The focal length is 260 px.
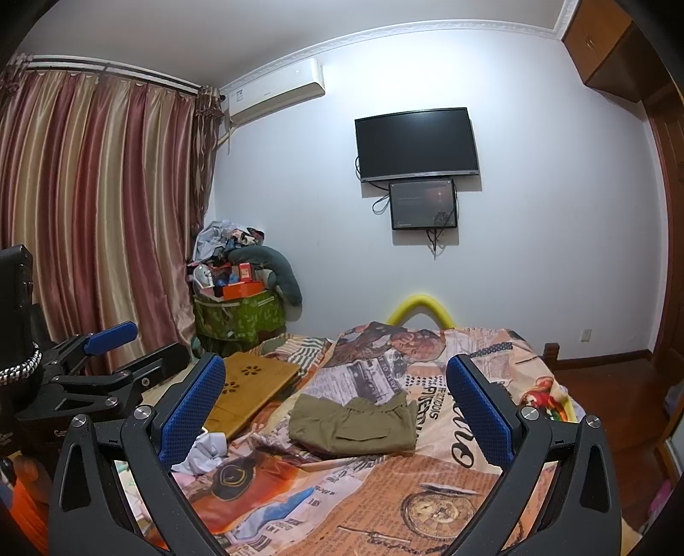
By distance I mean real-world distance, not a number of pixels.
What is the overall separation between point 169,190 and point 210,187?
1.468ft

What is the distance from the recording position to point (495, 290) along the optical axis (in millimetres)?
1434

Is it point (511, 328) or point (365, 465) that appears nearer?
point (365, 465)

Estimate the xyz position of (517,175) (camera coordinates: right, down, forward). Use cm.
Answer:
(111.9, -66.3, 123.0)

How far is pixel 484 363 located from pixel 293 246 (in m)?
1.550

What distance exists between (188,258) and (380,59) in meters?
2.104

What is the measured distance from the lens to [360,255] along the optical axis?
1743 mm

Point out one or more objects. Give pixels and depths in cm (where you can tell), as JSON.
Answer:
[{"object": "wooden lap desk", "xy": [252, 387], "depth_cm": 83.9}, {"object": "pants", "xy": [355, 426], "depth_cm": 54.0}, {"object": "curtains", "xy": [94, 223]}]

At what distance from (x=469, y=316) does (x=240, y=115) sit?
232.7cm

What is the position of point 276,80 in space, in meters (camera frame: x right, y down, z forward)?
(-0.437, -1.543, 1.533)

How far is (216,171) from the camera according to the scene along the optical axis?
2.096 meters

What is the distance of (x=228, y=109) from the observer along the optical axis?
189.1 cm

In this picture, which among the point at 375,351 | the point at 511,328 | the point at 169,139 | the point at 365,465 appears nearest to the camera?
the point at 365,465

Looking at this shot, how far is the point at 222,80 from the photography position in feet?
5.615

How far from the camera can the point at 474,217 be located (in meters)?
1.404

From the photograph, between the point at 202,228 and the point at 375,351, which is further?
the point at 202,228

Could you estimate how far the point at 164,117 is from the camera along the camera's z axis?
1486mm

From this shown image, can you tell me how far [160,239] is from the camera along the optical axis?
1621mm
